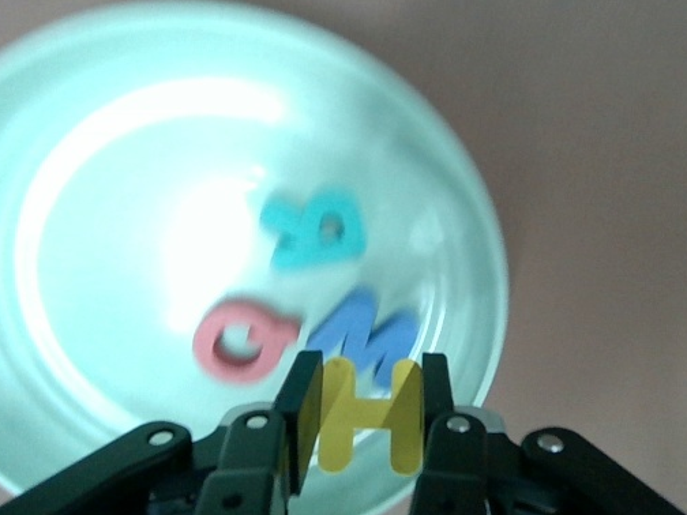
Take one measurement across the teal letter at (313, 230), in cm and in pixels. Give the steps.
True size ≈ 2.4 cm
Edge pixels: (308, 200), (319, 264)
Apparent size = sqrt((319 - 308)^2 + (264 - 200)^2) = 65 px
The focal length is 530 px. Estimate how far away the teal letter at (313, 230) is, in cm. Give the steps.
Distance = focal length * true size / apparent size = 530 * 2.4 / 65 = 19.6 cm
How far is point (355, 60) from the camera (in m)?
0.155
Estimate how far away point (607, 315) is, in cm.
21.7
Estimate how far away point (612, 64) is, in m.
0.191
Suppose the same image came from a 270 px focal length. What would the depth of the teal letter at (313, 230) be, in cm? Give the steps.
Distance = focal length * true size / apparent size = 270 * 2.4 / 65 = 10.0 cm
